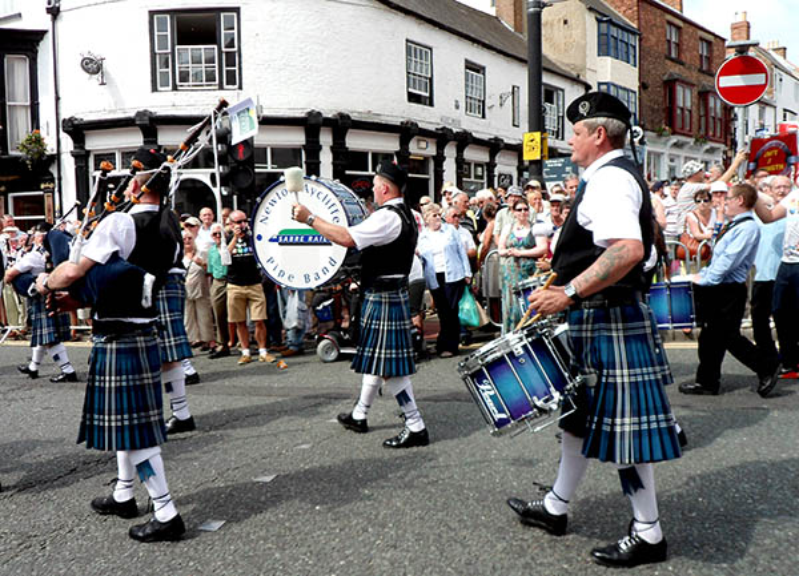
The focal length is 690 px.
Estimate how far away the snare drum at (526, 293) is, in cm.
515.6
